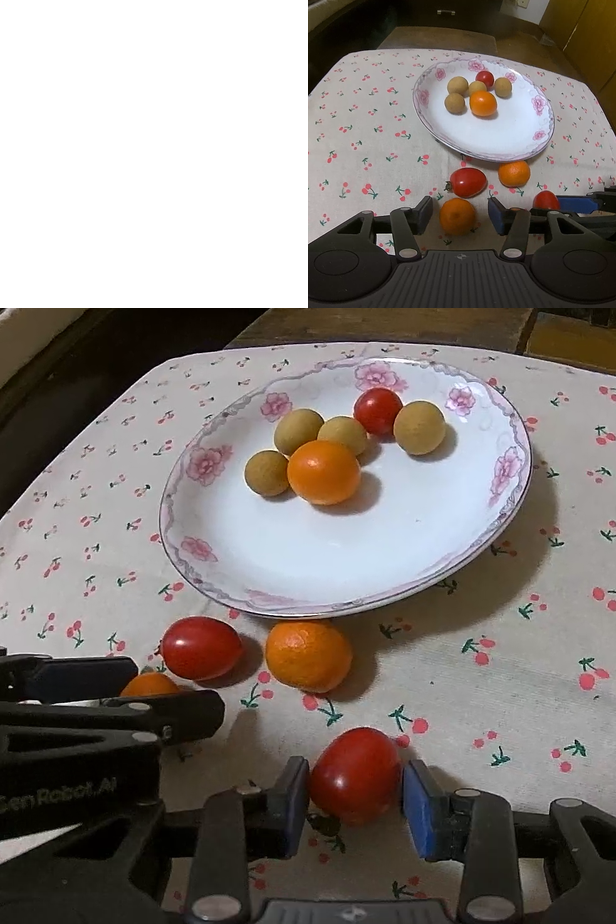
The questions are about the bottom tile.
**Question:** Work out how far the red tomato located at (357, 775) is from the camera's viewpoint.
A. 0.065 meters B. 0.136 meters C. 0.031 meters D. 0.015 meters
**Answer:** B. 0.136 meters

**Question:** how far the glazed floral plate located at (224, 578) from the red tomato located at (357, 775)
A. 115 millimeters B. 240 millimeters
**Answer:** A. 115 millimeters

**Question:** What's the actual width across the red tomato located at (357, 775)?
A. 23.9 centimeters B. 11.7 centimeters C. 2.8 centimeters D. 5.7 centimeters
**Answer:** C. 2.8 centimeters

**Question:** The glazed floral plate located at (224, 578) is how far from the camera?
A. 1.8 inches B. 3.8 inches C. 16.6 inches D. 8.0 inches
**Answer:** D. 8.0 inches

